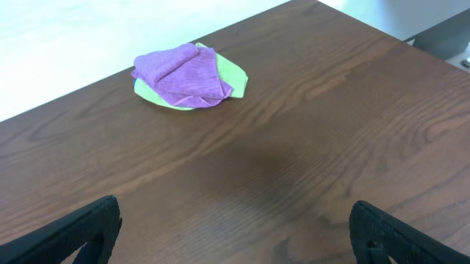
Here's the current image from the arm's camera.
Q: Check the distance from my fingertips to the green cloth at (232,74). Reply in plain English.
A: The gap between the jaw tips and the green cloth at (232,74) is about 16.5 in.
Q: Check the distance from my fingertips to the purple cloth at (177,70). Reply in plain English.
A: The gap between the jaw tips and the purple cloth at (177,70) is about 15.8 in.
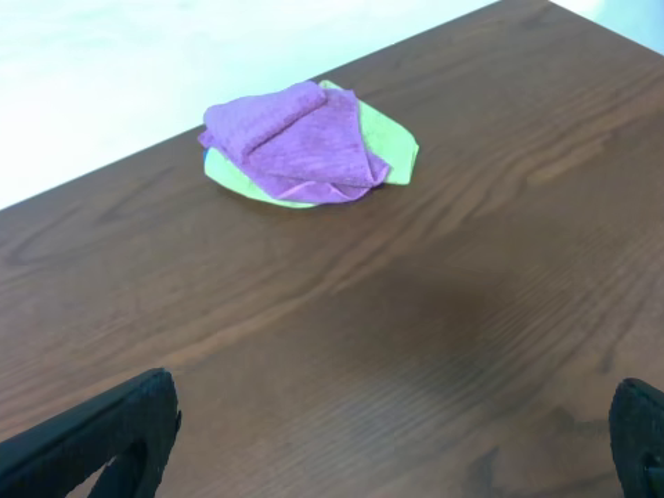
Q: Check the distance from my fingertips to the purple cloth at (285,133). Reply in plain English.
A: The gap between the jaw tips and the purple cloth at (285,133) is about 15.8 in.
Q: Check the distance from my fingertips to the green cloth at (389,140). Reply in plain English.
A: The gap between the jaw tips and the green cloth at (389,140) is about 16.5 in.
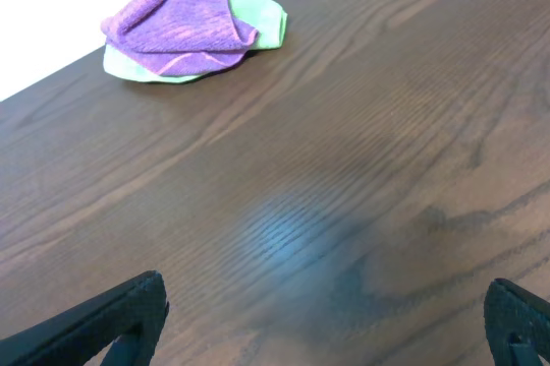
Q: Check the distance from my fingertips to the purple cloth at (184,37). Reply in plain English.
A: The gap between the jaw tips and the purple cloth at (184,37) is about 13.5 in.
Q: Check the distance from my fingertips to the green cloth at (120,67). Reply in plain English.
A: The gap between the jaw tips and the green cloth at (120,67) is about 17.0 in.
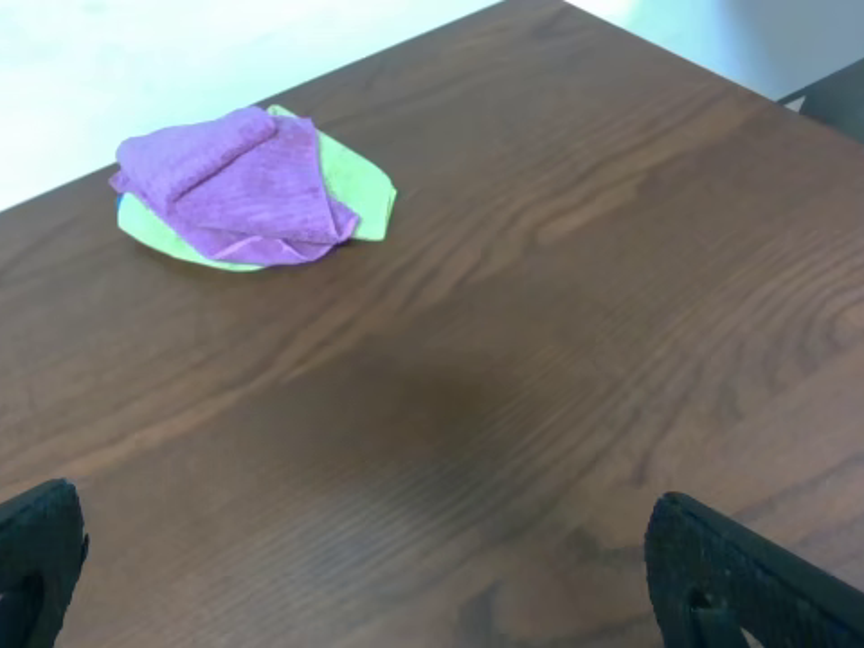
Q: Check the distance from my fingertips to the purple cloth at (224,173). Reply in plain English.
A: The gap between the jaw tips and the purple cloth at (224,173) is about 15.9 in.
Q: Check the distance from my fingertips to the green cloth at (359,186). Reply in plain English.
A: The gap between the jaw tips and the green cloth at (359,186) is about 16.4 in.
